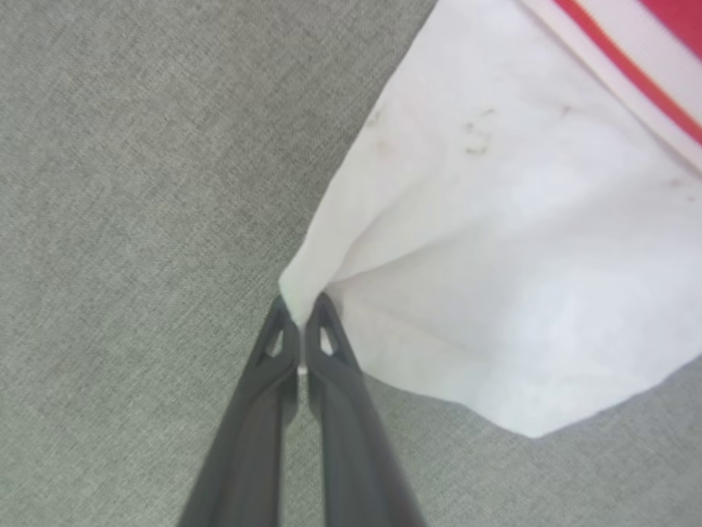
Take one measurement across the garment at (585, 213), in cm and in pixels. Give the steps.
Actual size ≈ 12.8 cm
Opposite edges: (466, 404), (689, 49)
Apparent size = sqrt((689 - 466)^2 + (404 - 49)^2) = 419 px
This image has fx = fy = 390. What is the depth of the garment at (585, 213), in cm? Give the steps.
Distance from the camera = focal length * actual size / apparent size = 390 * 12.8 / 419 = 11.9 cm
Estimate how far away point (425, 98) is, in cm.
11.8
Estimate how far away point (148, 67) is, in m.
0.124
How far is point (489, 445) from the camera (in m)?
0.133
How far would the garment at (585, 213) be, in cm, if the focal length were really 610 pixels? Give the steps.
Distance from the camera = focal length * actual size / apparent size = 610 * 12.8 / 419 = 18.6 cm
